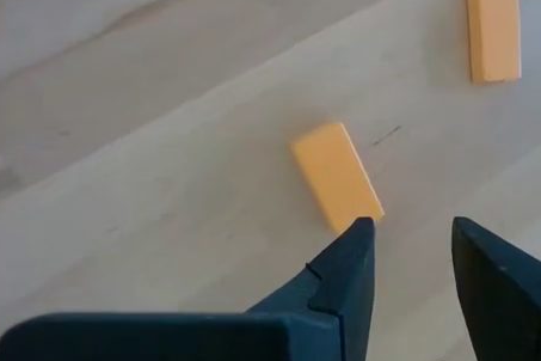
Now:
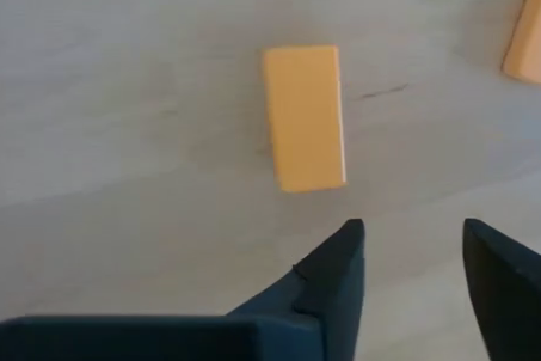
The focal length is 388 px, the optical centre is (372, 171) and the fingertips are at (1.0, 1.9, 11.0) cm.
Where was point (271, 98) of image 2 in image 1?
[309, 177]
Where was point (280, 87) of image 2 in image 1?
[312, 167]
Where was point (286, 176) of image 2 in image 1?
[337, 224]
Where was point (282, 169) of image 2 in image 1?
[333, 220]
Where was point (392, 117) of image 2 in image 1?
[401, 151]
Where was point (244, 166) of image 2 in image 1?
[306, 230]
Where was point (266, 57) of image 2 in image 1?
[295, 151]
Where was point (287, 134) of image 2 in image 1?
[329, 196]
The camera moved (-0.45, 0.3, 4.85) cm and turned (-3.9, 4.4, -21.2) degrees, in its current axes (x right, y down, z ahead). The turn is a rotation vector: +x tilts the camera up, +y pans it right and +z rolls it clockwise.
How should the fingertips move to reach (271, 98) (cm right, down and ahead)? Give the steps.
Match in image 1: (309, 177)
Lens distortion: small
Corrected for the turn = (309, 177) rotated by (3.9, -4.4, 21.2) degrees = (285, 122)
Parallax in y = 122 - 98 = 24 px
Pixels from centre = 122 - 171 = -49 px
Depth = (focal length * move down - pixels from centre * move ahead) / parallax = (388 * 0.3 - (-49) * 4.85) / 24 = (116.4 - (-237.65)) / 24 = 354.05 / 24 = 14.8 cm
Right of the camera = (x - centre x) * depth / focal length = (271 - 372) * 14.8 / 388 = -3.9 cm
Down from the camera = (y - centre y) * depth / focal length = (98 - 171) * 14.8 / 388 = -2.8 cm
From the fingertips = (right, down, depth) - fingertips = (-3.9, -2.8, 14.8) - (1.0, 1.9, 11.0) = (-4.9, -4.7, 3.8) cm
Between the fingers? no
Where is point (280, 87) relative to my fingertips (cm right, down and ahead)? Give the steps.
Match in image 1: (312, 167)
Lens distortion: small
Corrected for the turn = (312, 167) rotated by (3.9, -4.4, 21.2) degrees = (292, 113)
Parallax in y = 113 - 87 = 26 px
Pixels from centre = 113 - 171 = -58 px
Depth = (focal length * move down - pixels from centre * move ahead) / parallax = (388 * 0.3 - (-58) * 4.85) / 26 = (116.4 - (-281.3)) / 26 = 397.7 / 26 = 15.3 cm
Right of the camera = (x - centre x) * depth / focal length = (280 - 372) * 15.3 / 388 = -3.6 cm
Down from the camera = (y - centre y) * depth / focal length = (87 - 171) * 15.3 / 388 = -3.3 cm
From the fingertips = (right, down, depth) - fingertips = (-3.6, -3.3, 15.3) - (1.0, 1.9, 11.0) = (-4.6, -5.2, 4.3) cm
Between the fingers? no
